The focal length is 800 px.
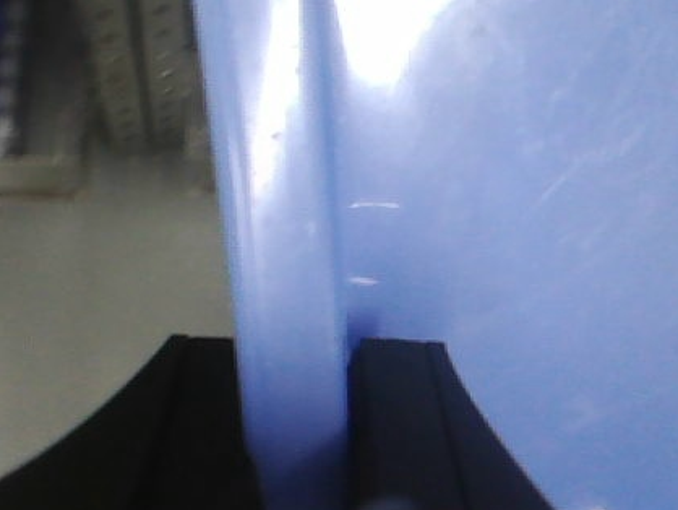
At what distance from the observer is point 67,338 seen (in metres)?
1.024

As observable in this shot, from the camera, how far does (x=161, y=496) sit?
7.8 centimetres

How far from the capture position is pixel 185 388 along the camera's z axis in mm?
95

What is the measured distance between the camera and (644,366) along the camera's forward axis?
16.5 cm

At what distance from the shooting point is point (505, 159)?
131mm

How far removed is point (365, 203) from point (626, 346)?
62 millimetres

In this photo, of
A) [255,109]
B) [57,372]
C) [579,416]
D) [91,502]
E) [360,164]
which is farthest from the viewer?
[57,372]

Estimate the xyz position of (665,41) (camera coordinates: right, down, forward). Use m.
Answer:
(0.053, -0.035, 0.134)

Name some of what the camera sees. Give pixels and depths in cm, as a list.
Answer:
- blue tray [568, 194]: 13.7 cm

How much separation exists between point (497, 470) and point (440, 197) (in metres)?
0.058

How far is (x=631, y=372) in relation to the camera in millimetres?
165

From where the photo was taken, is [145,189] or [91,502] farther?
[145,189]

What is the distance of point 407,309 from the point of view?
142 millimetres

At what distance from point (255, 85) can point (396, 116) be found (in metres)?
0.040

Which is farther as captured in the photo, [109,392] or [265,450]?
[109,392]

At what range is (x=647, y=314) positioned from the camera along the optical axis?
0.517 feet

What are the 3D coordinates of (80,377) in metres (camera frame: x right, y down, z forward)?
(-0.334, 0.158, 1.027)

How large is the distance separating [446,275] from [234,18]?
66 millimetres
